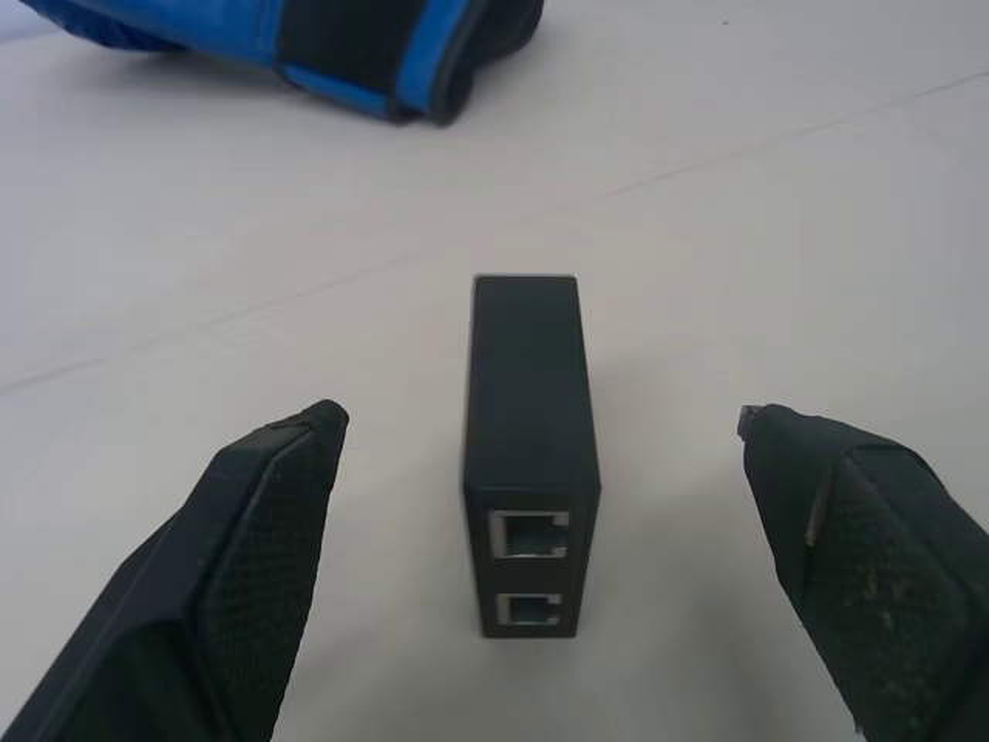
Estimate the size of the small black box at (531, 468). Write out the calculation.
True span ≈ 6.7 cm
Edges: (531, 275), (531, 637)
Span in pixels = 637 - 275 = 362 px
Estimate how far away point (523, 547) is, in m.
0.096
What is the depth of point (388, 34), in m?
0.252
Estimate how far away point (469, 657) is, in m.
0.110
